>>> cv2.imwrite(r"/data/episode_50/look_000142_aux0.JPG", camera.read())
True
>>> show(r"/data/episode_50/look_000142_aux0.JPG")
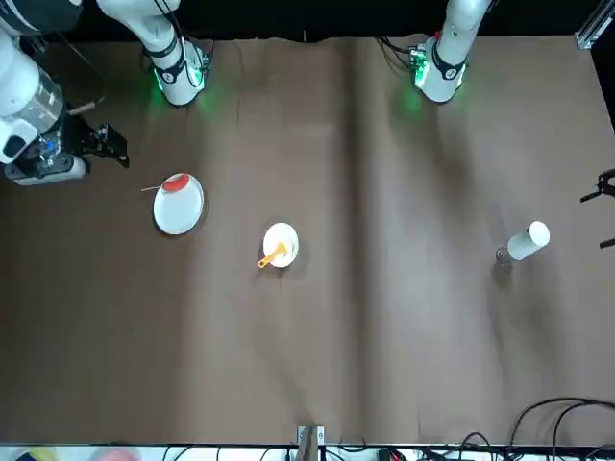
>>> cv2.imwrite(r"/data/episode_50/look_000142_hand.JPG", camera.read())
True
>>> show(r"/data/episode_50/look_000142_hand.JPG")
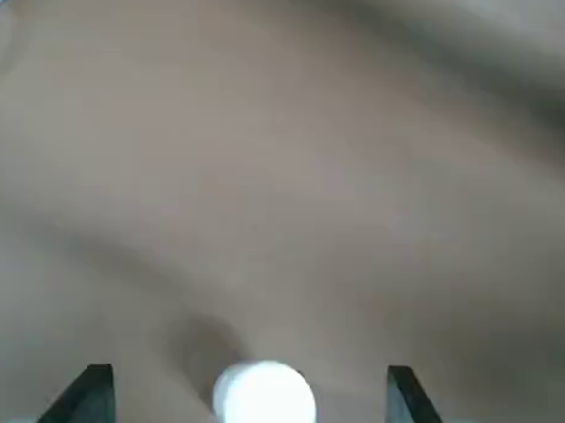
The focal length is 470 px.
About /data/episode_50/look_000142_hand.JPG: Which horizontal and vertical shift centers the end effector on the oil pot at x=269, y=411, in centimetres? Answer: 0.1 centimeters to the right and 8.5 centimeters down
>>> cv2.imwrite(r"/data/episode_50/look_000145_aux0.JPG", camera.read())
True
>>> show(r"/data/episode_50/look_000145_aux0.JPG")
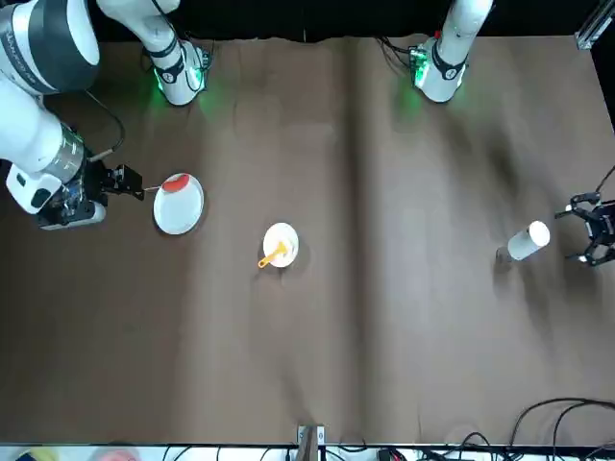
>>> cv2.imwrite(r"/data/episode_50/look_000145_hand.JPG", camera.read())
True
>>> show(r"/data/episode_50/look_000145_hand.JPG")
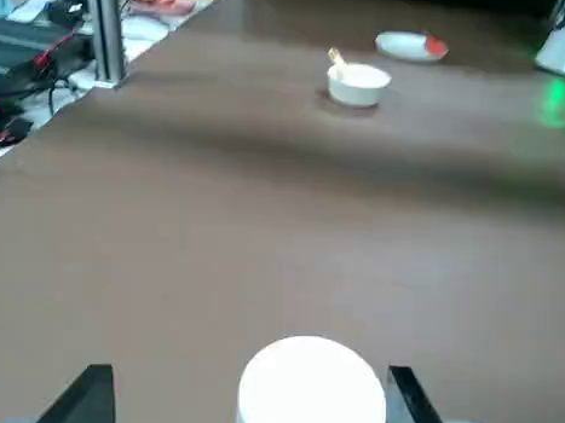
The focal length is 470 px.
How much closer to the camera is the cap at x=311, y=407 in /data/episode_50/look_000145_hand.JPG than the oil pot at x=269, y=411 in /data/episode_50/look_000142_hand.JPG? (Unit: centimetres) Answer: 11.3 centimeters
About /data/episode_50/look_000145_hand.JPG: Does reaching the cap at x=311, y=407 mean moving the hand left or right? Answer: right
